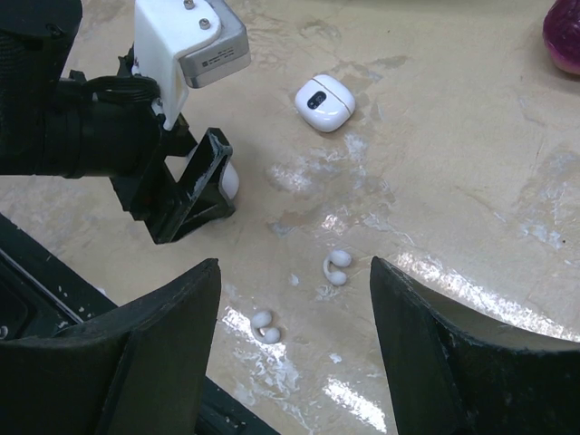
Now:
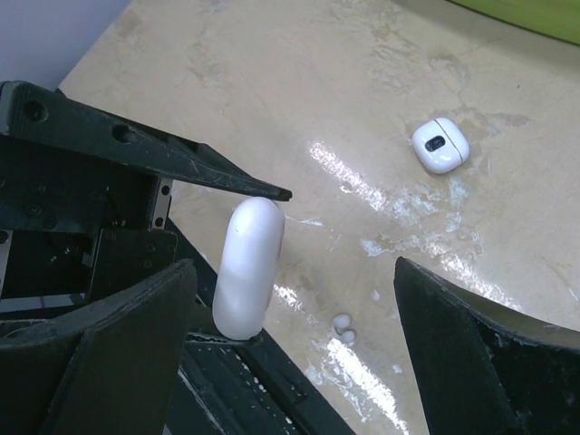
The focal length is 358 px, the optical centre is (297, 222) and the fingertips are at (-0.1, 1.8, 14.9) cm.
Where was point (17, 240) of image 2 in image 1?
out of view
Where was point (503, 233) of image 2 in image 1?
[411, 173]
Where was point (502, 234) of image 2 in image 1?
[410, 175]
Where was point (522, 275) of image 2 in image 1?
[442, 212]
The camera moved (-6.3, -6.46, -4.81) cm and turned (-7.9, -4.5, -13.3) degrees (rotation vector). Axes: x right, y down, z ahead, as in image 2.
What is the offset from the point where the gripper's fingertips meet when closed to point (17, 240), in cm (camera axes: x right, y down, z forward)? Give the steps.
Match in image 1: out of view, so can't triangulate
Depth by eye ≈ 16.6 cm
Right of the camera ≈ -13.2 cm
Down from the camera ≈ 0.8 cm
From the fingertips = (right, down, depth) - fingertips = (-13.2, 0.8, 16.6) - (-0.1, 1.8, 14.9) = (-13.1, -1.0, 1.7) cm
Is that point where the fingertips would close? no
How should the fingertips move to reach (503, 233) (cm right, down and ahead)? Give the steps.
Match in image 1: (411, 173)
Lens distortion: small
Without the rotation = (411, 173) rotated by (7.9, 4.5, 13.3) degrees = (461, 152)
Disparity in y = 152 - 233 = -81 px
Pixels from centre = 152 - 222 = -70 px
Depth = (focal length · move down - pixels from centre · move ahead) / disparity = (358 · (-6.46) - (-70) · (-4.81)) / (-81) = (-2312.68 - 336.7) / (-81) = -2649.38 / (-81) = 32.7 cm
Right of the camera ≈ 19.1 cm
Down from the camera ≈ 1.0 cm
From the fingertips = (right, down, depth) - fingertips = (19.1, 1.0, 32.7) - (-0.1, 1.8, 14.9) = (19.2, -0.8, 17.8) cm
Is that point where the fingertips would close? no
